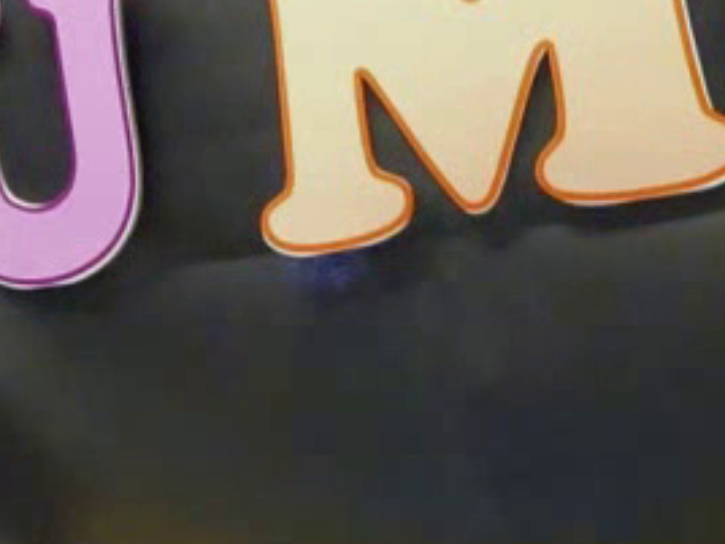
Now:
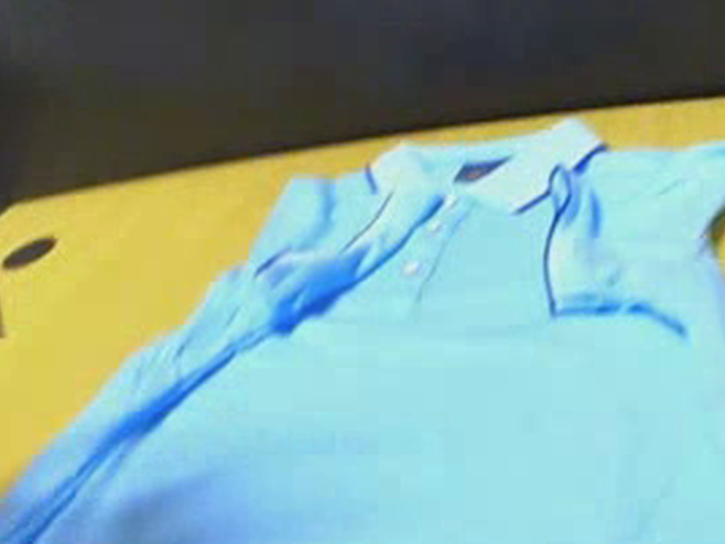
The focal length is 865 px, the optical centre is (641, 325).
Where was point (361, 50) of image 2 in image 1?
[409, 507]
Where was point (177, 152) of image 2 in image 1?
out of view
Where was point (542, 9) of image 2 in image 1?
[592, 483]
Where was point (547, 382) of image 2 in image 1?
out of view
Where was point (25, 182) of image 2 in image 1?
out of view
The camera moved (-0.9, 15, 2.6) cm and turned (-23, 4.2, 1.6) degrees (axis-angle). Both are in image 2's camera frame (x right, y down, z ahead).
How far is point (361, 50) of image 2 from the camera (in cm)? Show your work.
Same point in image 1: (409, 507)
Lens distortion: too large to triangulate
Depth ~ 62.7 cm
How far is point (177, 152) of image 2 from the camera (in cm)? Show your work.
Same point in image 1: out of view, so can't triangulate
Depth ~ 65.8 cm
